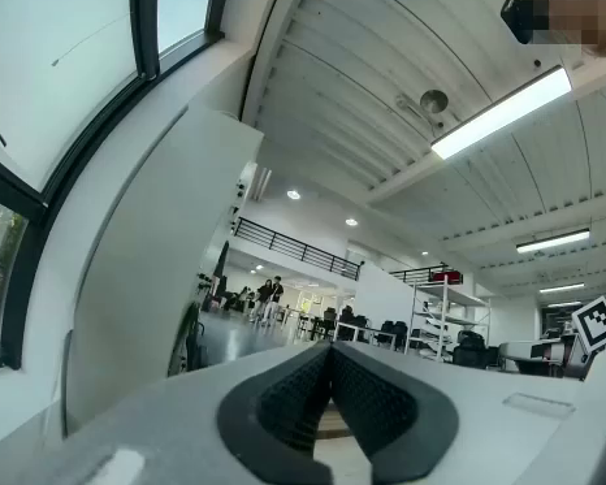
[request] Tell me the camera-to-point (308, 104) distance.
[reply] Around 173 cm.
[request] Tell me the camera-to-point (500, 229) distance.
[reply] Around 220 cm.
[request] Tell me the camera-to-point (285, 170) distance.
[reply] Around 240 cm.
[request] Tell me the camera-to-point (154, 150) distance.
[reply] Around 73 cm.
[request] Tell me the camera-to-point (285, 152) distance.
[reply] Around 237 cm.
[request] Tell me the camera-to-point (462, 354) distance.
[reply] Around 181 cm.
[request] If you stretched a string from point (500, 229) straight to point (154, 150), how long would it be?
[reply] approx 402 cm
